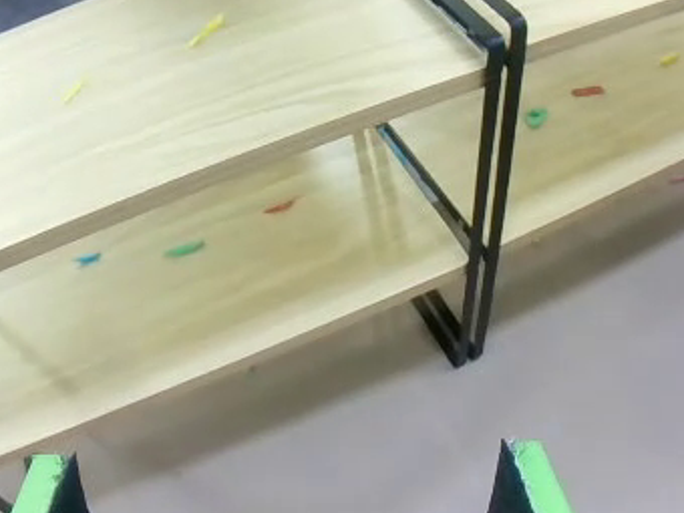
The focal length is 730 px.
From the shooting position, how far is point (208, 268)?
53.6cm

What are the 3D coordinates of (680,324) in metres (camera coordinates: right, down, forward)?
(0.330, 0.064, 0.656)

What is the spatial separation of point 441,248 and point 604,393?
22.7 centimetres

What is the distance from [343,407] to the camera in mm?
633

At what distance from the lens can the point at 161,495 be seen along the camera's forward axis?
590 millimetres

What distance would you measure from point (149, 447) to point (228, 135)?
0.365 m

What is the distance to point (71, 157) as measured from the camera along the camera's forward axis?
14.08 inches

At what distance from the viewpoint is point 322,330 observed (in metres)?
0.506

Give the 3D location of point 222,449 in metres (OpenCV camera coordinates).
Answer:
(-0.103, 0.168, 0.615)

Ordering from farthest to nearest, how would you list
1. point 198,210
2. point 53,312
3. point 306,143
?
point 198,210
point 53,312
point 306,143

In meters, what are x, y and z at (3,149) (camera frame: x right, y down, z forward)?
(-0.184, -0.060, 0.367)

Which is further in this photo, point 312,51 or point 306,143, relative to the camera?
point 312,51

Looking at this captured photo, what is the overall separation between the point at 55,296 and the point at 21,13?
2.709 m

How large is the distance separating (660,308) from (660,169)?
0.548 ft

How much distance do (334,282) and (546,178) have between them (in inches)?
7.53

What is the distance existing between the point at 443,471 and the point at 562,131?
30.1 cm

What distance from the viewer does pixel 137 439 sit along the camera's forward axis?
2.045ft

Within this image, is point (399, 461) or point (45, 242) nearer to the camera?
point (45, 242)

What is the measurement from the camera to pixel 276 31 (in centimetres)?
40.8

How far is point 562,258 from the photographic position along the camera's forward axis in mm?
711

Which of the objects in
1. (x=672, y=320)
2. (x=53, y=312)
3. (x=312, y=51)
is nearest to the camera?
(x=312, y=51)

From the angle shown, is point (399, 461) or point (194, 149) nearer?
point (194, 149)

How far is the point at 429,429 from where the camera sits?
615 mm
